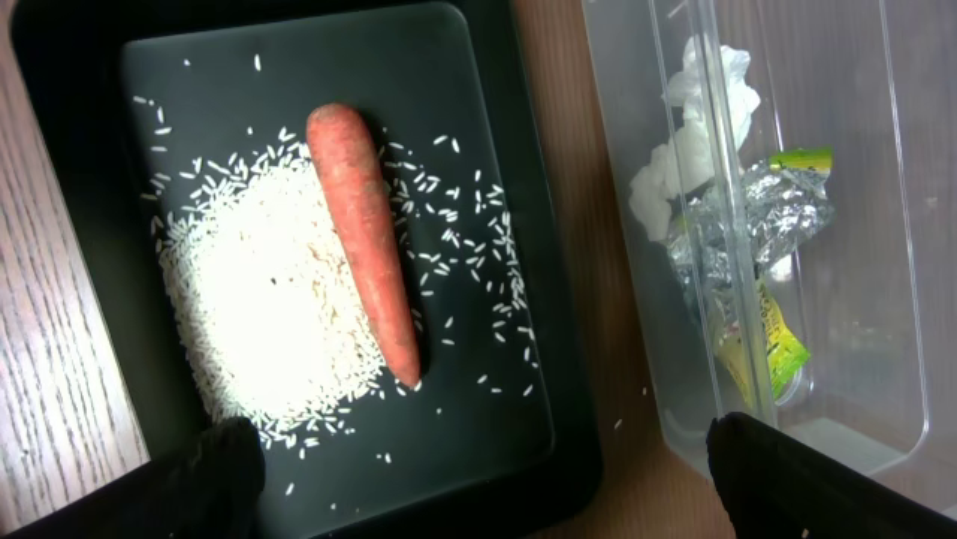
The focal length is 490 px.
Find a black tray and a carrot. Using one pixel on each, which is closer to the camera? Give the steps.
Black tray: pixel (489, 473), depth ≈ 26.6 cm
Carrot: pixel (337, 134), depth ≈ 21.6 cm
Compare the depths: 21.6 < 26.6
Closer to the camera: carrot
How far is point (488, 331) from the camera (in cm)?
26.0
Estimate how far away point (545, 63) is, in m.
0.260
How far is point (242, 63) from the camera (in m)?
0.224
